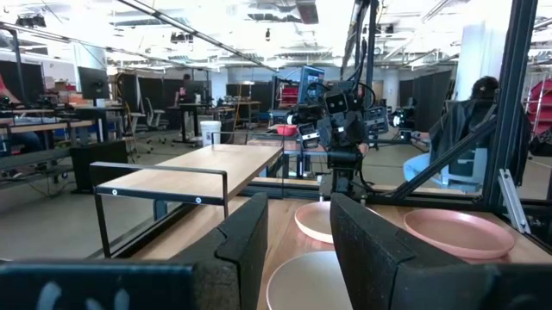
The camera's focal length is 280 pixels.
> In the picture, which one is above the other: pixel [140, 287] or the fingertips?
the fingertips
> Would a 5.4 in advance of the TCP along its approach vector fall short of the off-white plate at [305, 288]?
yes
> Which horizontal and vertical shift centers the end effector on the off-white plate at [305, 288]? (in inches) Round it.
1 in right, 10 in down
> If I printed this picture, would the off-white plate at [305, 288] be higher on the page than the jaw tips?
no
